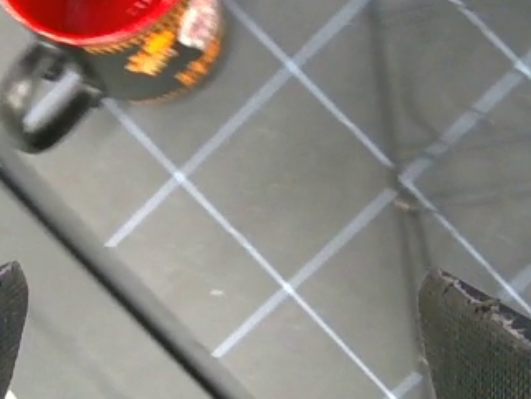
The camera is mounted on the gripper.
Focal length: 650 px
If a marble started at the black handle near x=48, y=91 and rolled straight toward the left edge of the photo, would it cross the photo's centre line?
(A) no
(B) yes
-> (A)
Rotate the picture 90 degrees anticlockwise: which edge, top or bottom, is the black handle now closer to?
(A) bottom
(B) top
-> (A)
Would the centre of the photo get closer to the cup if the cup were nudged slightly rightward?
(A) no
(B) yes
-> (B)
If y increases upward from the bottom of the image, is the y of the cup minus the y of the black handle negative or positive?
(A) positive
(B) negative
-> (A)
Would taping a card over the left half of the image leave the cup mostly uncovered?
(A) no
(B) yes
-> (A)
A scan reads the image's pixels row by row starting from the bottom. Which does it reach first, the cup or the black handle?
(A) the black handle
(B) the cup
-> (A)
